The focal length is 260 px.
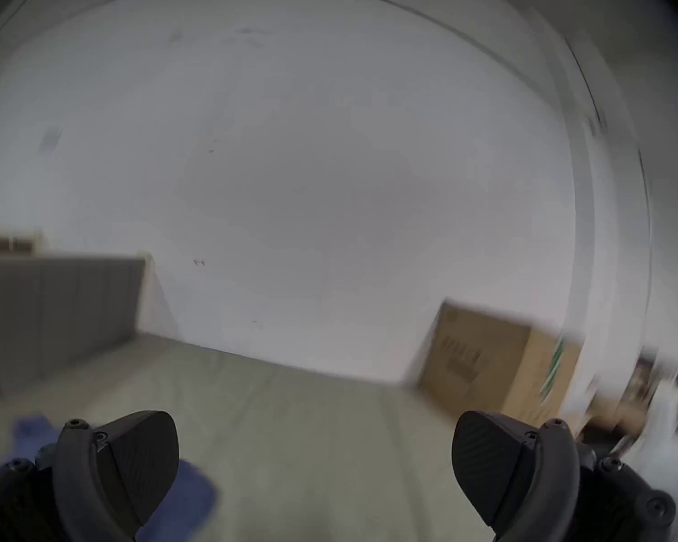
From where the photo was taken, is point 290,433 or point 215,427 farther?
point 290,433

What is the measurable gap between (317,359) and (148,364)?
75.1 cm

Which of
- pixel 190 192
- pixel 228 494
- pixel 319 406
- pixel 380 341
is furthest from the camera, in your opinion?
pixel 380 341

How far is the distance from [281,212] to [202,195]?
388 millimetres

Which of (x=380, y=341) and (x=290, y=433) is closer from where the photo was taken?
(x=290, y=433)

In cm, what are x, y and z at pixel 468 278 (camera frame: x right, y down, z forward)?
(74.7, 3.3, 137.3)

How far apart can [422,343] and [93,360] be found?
1.479 m

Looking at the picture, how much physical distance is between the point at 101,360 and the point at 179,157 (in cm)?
97.8

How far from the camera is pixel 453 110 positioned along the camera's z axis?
4.474 ft

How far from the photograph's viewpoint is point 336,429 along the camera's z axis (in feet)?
2.326

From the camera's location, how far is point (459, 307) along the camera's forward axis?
4.066 ft

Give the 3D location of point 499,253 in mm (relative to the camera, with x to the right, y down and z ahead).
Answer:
(1003, -128, 1423)

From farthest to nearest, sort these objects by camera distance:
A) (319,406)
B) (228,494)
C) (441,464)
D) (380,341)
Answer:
(380,341)
(319,406)
(441,464)
(228,494)

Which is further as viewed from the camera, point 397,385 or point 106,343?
point 397,385

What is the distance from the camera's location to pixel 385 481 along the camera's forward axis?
1.619 feet

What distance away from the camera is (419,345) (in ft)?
4.296

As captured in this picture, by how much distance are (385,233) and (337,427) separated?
2.956ft

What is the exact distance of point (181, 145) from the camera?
3.377 ft

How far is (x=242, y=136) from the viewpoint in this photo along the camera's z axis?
110.0cm

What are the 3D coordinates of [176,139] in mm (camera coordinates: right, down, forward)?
(-790, -688, 1022)

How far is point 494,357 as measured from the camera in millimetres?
884

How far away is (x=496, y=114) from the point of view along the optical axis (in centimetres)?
144.5

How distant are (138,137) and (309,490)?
1655 millimetres
